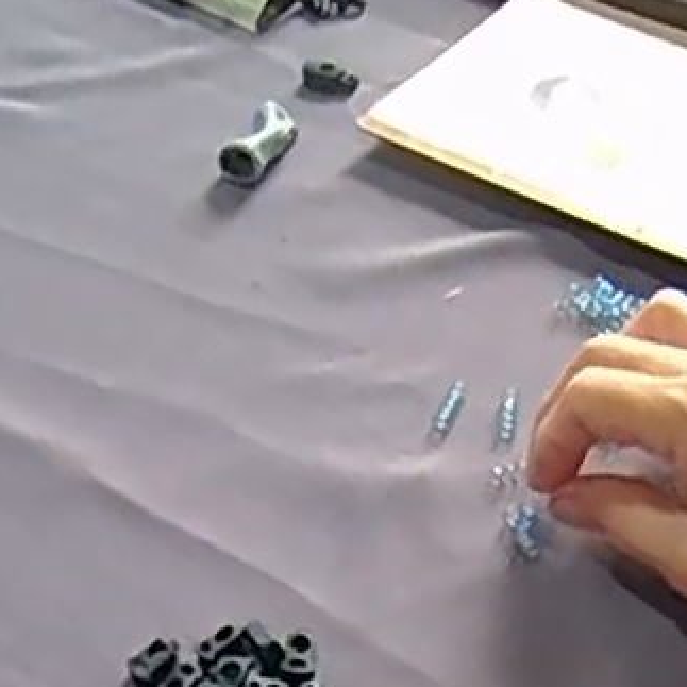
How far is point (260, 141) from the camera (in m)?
0.560
